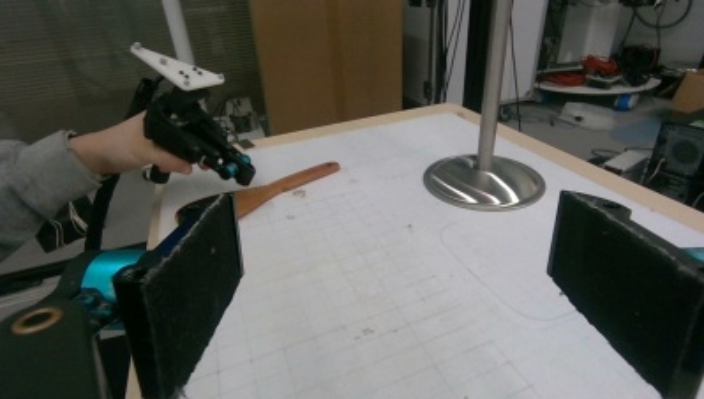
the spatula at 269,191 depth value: 0.488 meters.
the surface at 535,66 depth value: 2.589 meters.
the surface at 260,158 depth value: 0.595 meters.
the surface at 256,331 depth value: 0.301 meters.
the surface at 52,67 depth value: 2.350 meters.
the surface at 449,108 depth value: 0.752 meters.
